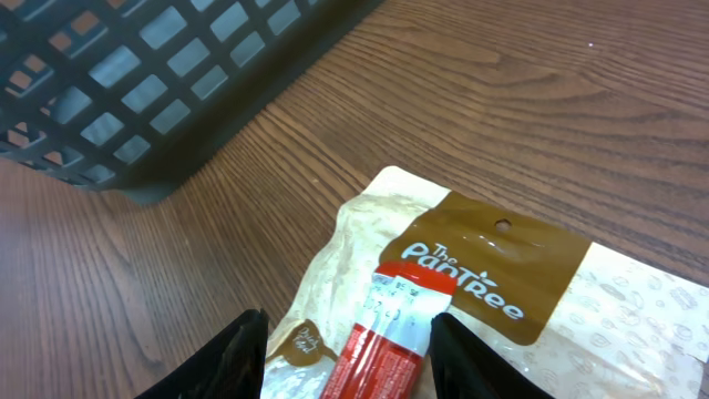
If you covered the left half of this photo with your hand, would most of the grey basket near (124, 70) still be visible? no
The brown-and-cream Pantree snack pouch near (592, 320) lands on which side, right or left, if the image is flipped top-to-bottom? right
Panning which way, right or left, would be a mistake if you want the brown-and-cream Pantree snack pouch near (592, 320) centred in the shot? left
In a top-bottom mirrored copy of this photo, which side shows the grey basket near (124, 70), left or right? left
